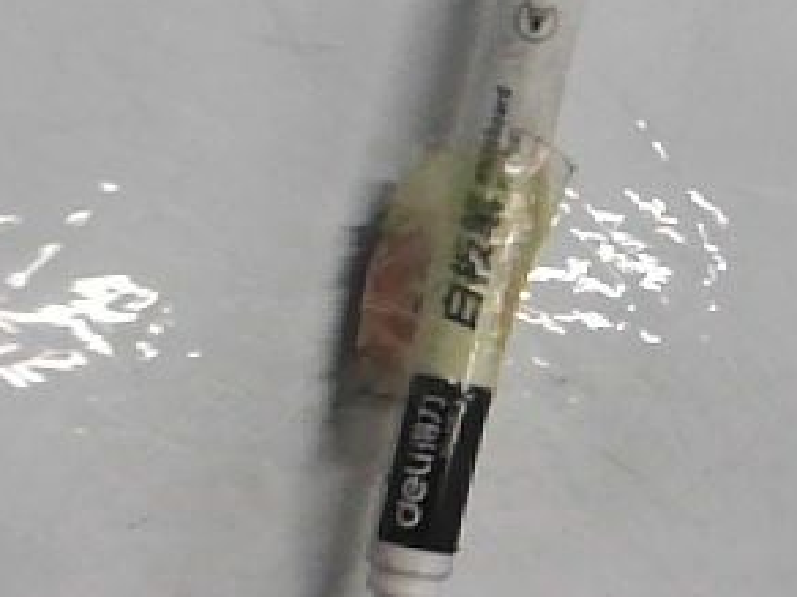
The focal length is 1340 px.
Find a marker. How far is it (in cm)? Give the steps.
Pixel: (503, 211)
Edges: (425, 297), (513, 316)
Apparent size = sqrt((513 - 425)^2 + (316 - 297)^2) = 90 px
True size: about 1.5 cm
Depth = focal length * true size / apparent size = 1340 * 1.5 / 90 = 22.3 cm
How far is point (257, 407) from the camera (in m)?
0.226
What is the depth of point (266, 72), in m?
0.217
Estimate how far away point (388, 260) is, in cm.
22.3
